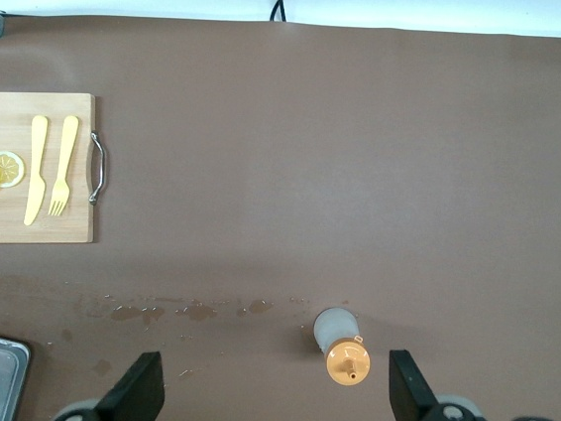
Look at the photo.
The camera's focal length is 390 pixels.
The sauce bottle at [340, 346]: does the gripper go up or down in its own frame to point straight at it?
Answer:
down
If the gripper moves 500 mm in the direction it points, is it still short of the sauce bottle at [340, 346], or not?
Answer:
no
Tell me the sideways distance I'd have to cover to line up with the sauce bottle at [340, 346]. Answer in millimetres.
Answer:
right by 59 mm
